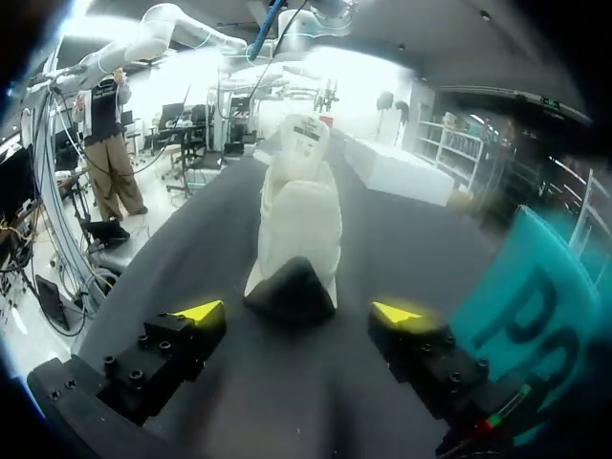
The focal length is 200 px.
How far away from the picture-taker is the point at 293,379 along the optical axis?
0.13 m

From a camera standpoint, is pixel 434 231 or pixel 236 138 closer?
pixel 434 231

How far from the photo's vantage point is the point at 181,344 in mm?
58

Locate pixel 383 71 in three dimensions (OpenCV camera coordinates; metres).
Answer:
(2.010, -3.822, 3.353)

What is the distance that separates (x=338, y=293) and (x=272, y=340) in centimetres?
9.0

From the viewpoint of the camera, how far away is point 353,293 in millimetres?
213

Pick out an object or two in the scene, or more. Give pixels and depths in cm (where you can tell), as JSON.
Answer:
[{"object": "shoe", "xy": [296, 229], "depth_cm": 14.4}, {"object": "shoebox", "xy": [535, 307]}]

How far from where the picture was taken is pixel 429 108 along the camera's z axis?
371.6 cm

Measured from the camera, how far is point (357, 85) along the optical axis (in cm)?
358.4

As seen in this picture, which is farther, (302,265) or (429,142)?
(429,142)

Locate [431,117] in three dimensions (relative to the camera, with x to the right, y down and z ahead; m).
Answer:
(3.490, -3.026, 3.839)

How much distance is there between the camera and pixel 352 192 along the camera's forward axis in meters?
0.47

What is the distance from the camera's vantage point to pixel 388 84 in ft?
11.61

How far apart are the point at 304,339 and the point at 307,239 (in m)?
0.09

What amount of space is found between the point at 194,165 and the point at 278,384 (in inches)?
84.60

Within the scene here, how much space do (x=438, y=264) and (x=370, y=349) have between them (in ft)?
0.68

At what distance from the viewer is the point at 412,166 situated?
1.529ft

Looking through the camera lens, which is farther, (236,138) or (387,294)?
(236,138)
